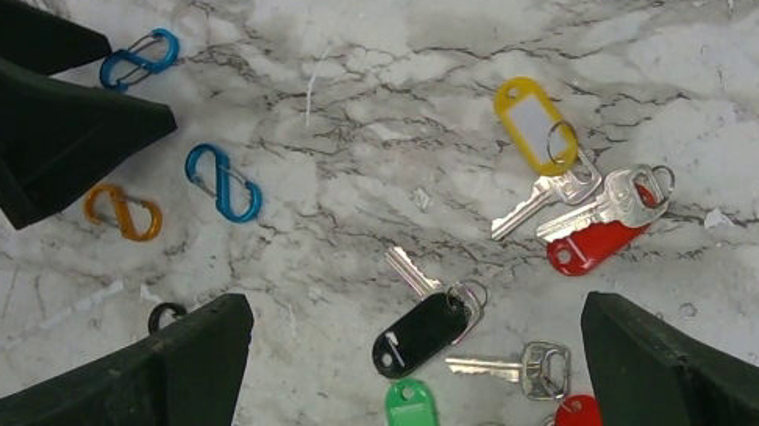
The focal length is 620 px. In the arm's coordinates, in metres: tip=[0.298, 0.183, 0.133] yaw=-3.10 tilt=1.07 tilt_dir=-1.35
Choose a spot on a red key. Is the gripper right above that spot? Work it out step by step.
Red key: at (577, 417)
Spot straight below the gripper: (512, 313)
Offset right in the picture ≈ 0.025 m
Offset up in the picture ≈ -0.042 m
Picture right, in the arm's axes = (cos(yaw), sin(yaw)) = (cos(-3.10), sin(-3.10)) = (-0.999, -0.042)
Picture up, in the arm's axes = (-sin(yaw), cos(yaw)) = (0.042, -0.999)
Move = offset right · picture right + offset up · picture up = 0.025 · (-0.999, -0.042) + (-0.042) · (0.042, -0.999) = (-0.027, 0.041) m
Target = tip + move = (0.298, 0.183) + (-0.027, 0.041) = (0.271, 0.224) m
Distance to move = √((-0.027)² + 0.041²) = 0.049 m
Lined up (within 0.02 m)? 0.049 ≥ 0.02, so no
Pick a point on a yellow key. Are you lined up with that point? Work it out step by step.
Yellow key: at (528, 116)
Spot straight below the gripper: (512, 313)
Offset right in the picture ≈ 0.011 m
Offset up in the picture ≈ 0.084 m
Picture right, in the arm's axes = (cos(yaw), sin(yaw)) = (cos(-3.10), sin(-3.10)) = (-0.999, -0.042)
Picture up, in the arm's axes = (-sin(yaw), cos(yaw)) = (0.042, -0.999)
Move = offset right · picture right + offset up · picture up = 0.011 · (-0.999, -0.042) + 0.084 · (0.042, -0.999) = (-0.007, -0.084) m
Target = tip + move = (0.298, 0.183) + (-0.007, -0.084) = (0.291, 0.099) m
Distance to move = √((-0.007)² + (-0.084)²) = 0.084 m
Lined up (within 0.02 m)? 0.084 ≥ 0.02, so no
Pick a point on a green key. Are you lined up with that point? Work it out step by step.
Green key: at (411, 409)
Spot straight below the gripper: (512, 313)
Offset right in the picture ≈ -0.046 m
Offset up in the picture ≈ -0.040 m
Picture right, in the arm's axes = (cos(yaw), sin(yaw)) = (cos(-3.10), sin(-3.10)) = (-0.999, -0.042)
Picture up, in the arm's axes = (-sin(yaw), cos(yaw)) = (0.042, -0.999)
Move = offset right · picture right + offset up · picture up = -0.046 · (-0.999, -0.042) + (-0.040) · (0.042, -0.999) = (0.044, 0.042) m
Target = tip + move = (0.298, 0.183) + (0.044, 0.042) = (0.342, 0.225) m
Distance to move = √(0.044² + 0.042²) = 0.061 m
Lined up (within 0.02 m)? 0.061 ≥ 0.02, so no
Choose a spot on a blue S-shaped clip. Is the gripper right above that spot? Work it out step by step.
Blue S-shaped clip: at (227, 172)
Spot straight below the gripper: (512, 313)
Offset right in the picture ≈ -0.141 m
Offset up in the picture ≈ 0.072 m
Picture right, in the arm's axes = (cos(yaw), sin(yaw)) = (cos(-3.10), sin(-3.10)) = (-0.999, -0.042)
Picture up, in the arm's axes = (-sin(yaw), cos(yaw)) = (0.042, -0.999)
Move = offset right · picture right + offset up · picture up = -0.141 · (-0.999, -0.042) + 0.072 · (0.042, -0.999) = (0.144, -0.066) m
Target = tip + move = (0.298, 0.183) + (0.144, -0.066) = (0.442, 0.117) m
Distance to move = √(0.144² + (-0.066)²) = 0.158 m
Lined up (within 0.02 m)? 0.158 ≥ 0.02, so no
